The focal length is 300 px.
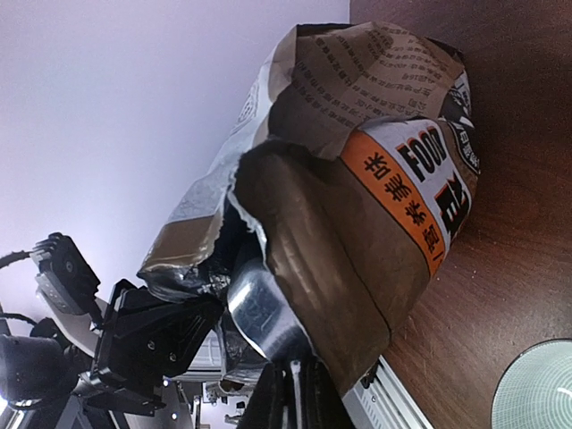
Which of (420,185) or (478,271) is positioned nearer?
(420,185)

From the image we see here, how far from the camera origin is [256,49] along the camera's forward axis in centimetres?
57.0

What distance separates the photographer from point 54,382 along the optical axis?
16.6 cm

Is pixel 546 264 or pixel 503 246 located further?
pixel 503 246

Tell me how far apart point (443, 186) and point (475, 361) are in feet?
0.664

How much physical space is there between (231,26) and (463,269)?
0.608 meters

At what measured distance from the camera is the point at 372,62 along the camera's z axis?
0.194m

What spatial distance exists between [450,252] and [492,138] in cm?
12.6

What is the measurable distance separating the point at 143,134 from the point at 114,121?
74 millimetres

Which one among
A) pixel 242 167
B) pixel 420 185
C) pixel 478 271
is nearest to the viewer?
pixel 242 167

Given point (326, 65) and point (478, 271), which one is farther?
point (478, 271)

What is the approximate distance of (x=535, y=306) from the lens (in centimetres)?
17.3

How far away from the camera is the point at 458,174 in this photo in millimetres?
162

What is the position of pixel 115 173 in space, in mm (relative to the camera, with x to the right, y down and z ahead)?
(-374, -82, 572)

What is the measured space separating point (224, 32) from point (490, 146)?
1.812 ft

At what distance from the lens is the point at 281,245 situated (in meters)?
0.094

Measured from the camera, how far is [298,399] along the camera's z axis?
0.073 m

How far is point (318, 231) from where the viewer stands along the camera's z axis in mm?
96

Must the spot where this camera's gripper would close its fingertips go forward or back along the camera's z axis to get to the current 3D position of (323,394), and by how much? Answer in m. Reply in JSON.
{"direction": "back", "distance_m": 0.022}

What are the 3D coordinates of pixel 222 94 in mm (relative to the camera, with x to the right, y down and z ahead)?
(-138, -241, 580)

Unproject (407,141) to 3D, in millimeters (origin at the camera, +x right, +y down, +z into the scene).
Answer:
(56, -34, 136)

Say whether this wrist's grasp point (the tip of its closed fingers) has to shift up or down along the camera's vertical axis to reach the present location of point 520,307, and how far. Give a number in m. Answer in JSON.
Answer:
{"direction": "down", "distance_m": 0.022}

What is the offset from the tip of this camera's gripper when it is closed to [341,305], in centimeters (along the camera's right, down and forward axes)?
(1.5, -2.5, 0.1)

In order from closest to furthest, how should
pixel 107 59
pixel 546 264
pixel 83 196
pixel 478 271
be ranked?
1. pixel 546 264
2. pixel 478 271
3. pixel 107 59
4. pixel 83 196

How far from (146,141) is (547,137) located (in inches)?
25.37

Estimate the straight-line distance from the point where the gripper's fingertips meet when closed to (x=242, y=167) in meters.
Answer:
0.073

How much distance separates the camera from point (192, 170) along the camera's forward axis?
1.986 feet
